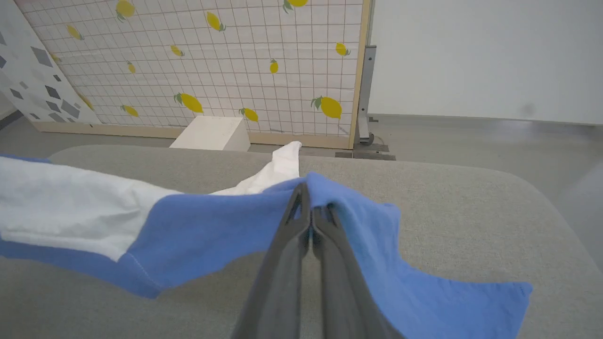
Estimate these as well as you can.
Relative to the camera, pixel (x=379, y=86) sits at a depth of 989mm.
Relative to the camera, pixel (x=217, y=39) sits at a depth of 788mm.
Relative to the camera, pixel (x=551, y=124) sits at a depth of 965mm.
Relative to the camera, pixel (x=79, y=149) sits at a depth of 550mm.
Relative to the camera, pixel (x=431, y=133) sits at a depth of 1075mm.
Relative to the camera, pixel (x=101, y=238) sits at a depth of 145mm.
Seen from the camera, pixel (x=527, y=246) lies at a depth of 310mm.
